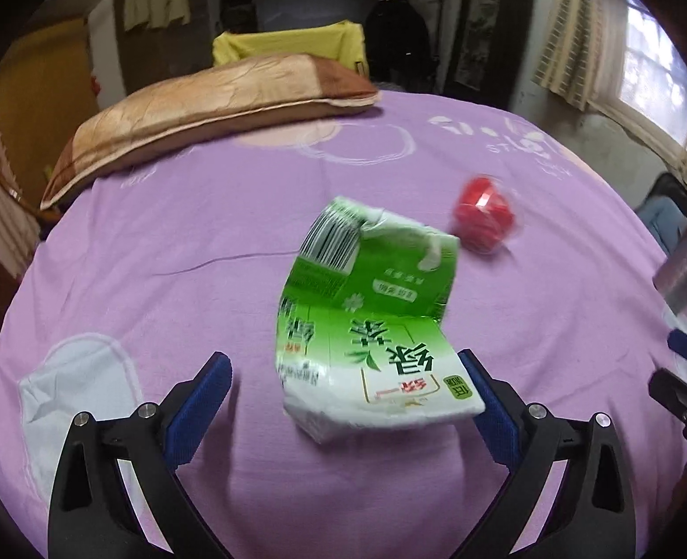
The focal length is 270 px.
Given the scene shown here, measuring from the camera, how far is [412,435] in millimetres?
107

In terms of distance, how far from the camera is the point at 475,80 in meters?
1.218

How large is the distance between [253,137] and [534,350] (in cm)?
38.5

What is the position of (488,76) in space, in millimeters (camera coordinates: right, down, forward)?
(866, -1204, 1094)

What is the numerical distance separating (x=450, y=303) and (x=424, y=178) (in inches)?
5.91

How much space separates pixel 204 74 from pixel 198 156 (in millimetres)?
166

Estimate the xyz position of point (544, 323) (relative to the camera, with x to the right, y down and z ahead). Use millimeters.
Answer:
(135, 30, 143)

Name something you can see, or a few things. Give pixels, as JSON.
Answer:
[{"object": "clear plastic case", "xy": [484, 217]}]

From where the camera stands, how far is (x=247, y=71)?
298mm

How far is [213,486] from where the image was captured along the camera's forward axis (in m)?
0.086

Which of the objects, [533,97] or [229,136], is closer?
[229,136]

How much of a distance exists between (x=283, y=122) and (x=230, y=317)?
12.74 inches

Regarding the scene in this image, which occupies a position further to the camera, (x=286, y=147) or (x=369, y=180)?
(x=286, y=147)

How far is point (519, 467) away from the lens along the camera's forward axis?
0.145 ft

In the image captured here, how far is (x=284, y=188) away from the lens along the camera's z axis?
23.0cm

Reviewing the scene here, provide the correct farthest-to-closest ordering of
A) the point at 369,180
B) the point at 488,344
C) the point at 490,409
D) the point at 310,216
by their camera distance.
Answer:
the point at 369,180 → the point at 310,216 → the point at 488,344 → the point at 490,409

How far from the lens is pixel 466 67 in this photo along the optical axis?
126.7cm

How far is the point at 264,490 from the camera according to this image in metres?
0.088
